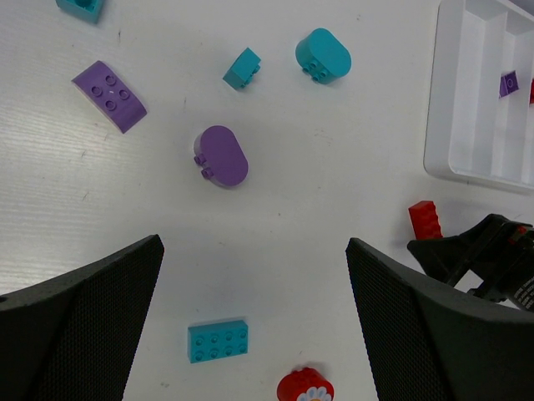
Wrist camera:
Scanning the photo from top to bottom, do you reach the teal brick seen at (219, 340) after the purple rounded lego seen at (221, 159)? yes
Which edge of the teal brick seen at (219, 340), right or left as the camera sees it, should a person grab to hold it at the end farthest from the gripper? left
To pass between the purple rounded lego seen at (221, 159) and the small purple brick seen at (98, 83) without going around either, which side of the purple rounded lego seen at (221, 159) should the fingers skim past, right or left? left
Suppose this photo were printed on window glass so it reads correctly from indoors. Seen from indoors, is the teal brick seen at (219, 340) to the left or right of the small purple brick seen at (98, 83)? right
